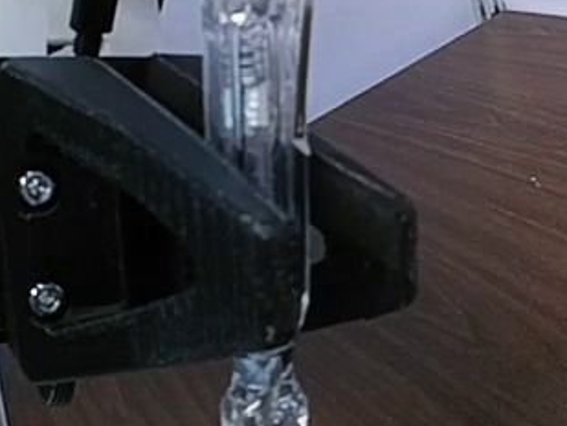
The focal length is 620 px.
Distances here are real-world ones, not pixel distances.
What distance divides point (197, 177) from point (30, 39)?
0.085 m

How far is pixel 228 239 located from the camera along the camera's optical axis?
0.073 meters

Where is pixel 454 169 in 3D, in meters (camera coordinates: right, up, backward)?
(0.136, 0.033, -0.486)

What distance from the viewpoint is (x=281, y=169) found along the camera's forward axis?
0.264ft

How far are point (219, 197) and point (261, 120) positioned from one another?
1.2 cm

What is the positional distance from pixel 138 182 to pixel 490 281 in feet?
1.070

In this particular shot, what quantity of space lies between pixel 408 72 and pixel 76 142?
0.627m

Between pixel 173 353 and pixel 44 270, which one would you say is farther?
pixel 44 270

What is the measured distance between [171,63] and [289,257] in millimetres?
72

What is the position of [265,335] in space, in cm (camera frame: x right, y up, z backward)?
(-0.2, -1.4, -7.1)

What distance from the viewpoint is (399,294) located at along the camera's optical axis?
0.076 metres

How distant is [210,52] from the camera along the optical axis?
7.9 centimetres

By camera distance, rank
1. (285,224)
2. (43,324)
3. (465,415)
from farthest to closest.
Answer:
(465,415)
(43,324)
(285,224)

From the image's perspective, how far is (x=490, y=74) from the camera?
0.607m

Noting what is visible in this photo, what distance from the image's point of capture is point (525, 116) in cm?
51.3

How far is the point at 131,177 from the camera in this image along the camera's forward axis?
0.279 ft

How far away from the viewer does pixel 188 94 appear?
11.9cm

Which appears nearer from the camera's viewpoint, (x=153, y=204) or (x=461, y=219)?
(x=153, y=204)

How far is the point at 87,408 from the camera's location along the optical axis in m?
0.395

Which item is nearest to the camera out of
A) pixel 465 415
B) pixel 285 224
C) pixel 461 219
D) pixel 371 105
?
pixel 285 224

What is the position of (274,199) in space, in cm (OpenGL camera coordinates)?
(-0.1, 0.2, -8.0)

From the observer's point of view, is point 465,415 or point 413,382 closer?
point 465,415

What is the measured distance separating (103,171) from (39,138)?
0.87 inches
